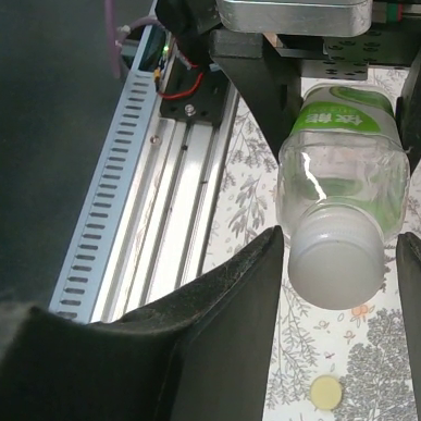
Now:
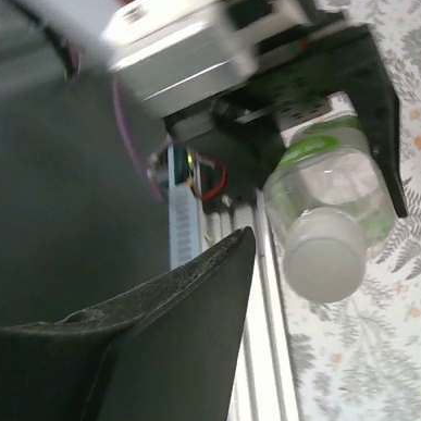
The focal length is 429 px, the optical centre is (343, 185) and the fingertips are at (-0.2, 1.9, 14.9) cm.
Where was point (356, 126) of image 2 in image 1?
[392, 114]
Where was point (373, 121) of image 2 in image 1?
out of view
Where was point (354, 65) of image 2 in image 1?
out of view
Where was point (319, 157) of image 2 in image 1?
[358, 139]
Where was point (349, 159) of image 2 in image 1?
[392, 157]
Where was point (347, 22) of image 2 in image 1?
out of view
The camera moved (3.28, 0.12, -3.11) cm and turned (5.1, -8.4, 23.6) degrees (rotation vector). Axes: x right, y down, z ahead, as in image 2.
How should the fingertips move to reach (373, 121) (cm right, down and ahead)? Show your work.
Same point in image 1: out of view, so can't triangulate
Estimated depth ≈ 21.7 cm
Right of the camera = (x − centre x) × depth ÷ focal length = (373 − 343) × 21.7 ÷ 429 = 1.5 cm
Down from the camera = (y − centre y) × depth ÷ focal length = (121 − 185) × 21.7 ÷ 429 = -3.2 cm
From the fingertips = (right, down, depth) − fingertips = (1.5, -3.2, 21.7) − (-0.2, 1.9, 14.9) = (1.7, -5.1, 6.8) cm
If I closed now, would that point be between the fingertips? no
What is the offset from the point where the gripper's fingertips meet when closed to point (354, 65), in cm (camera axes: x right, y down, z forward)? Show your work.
Same point in image 1: out of view, so can't triangulate
Estimated depth ≈ 18.2 cm
Right of the camera = (x − centre x) × depth ÷ focal length = (354 − 343) × 18.2 ÷ 429 = 0.5 cm
Down from the camera = (y − centre y) × depth ÷ focal length = (65 − 185) × 18.2 ÷ 429 = -5.1 cm
From the fingertips = (right, down, depth) − fingertips = (0.5, -5.1, 18.2) − (-0.2, 1.9, 14.9) = (0.7, -7.0, 3.3) cm
If I closed now, would that point be between the fingertips? no
